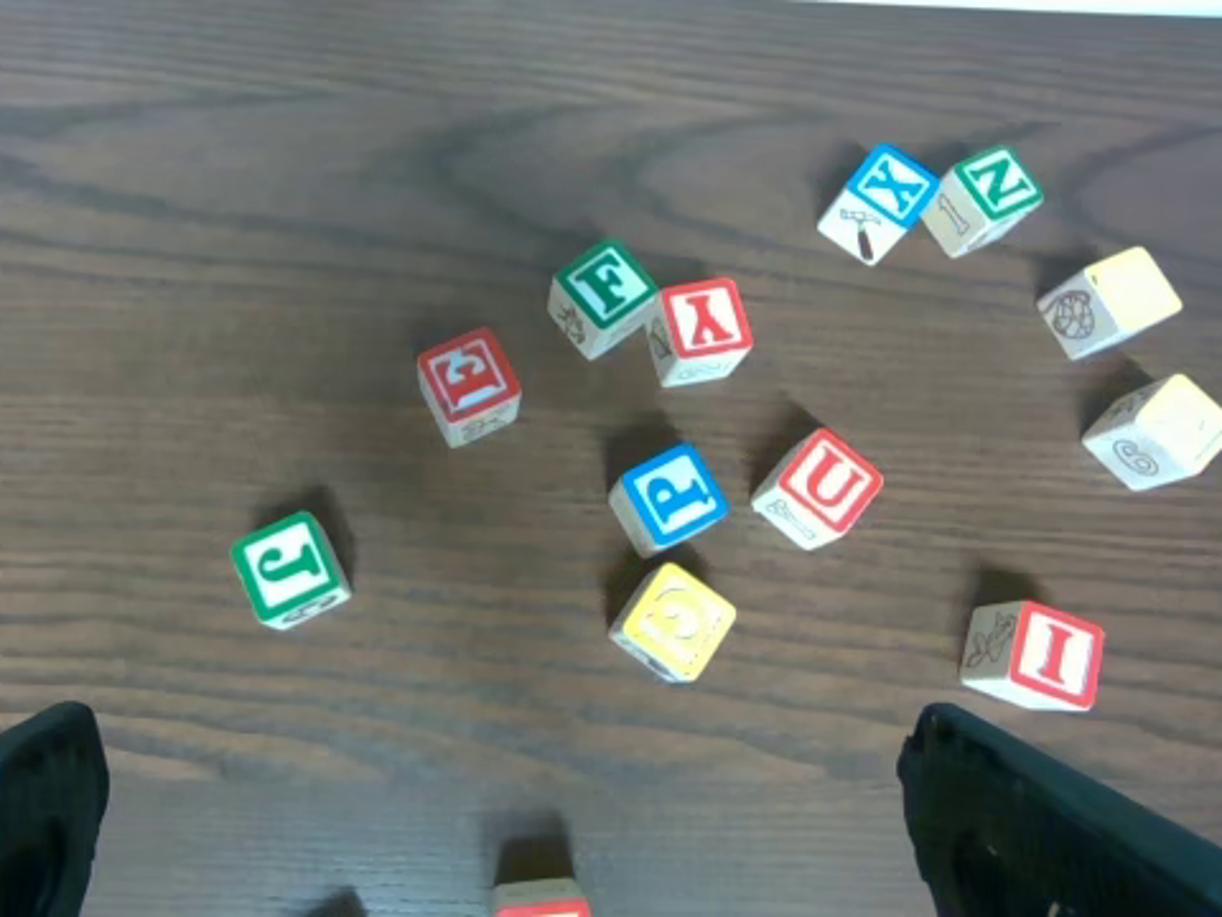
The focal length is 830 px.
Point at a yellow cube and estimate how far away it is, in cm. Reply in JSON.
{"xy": [675, 622], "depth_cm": 28.3}
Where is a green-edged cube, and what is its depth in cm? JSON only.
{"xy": [283, 559], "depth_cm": 28.4}
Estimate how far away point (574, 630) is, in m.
0.31
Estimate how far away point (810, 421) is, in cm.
33.8
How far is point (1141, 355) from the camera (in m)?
0.35
